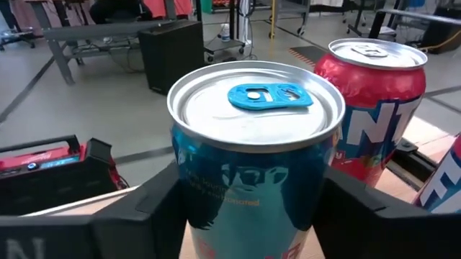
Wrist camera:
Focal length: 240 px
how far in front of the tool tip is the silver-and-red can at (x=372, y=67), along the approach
3.3 centimeters
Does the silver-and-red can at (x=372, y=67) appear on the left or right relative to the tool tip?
Right
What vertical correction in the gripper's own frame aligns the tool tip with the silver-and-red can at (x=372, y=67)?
Up 4.3 centimeters
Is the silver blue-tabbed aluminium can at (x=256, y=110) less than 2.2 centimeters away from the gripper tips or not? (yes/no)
No
